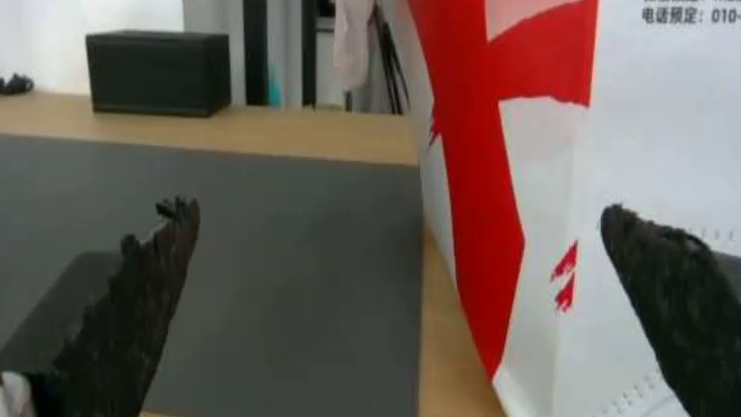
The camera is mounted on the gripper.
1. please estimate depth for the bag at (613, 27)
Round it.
0.19 m
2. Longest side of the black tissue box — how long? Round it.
0.23 m
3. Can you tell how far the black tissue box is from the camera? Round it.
0.79 m
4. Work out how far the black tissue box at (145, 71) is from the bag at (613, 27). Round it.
0.76 m
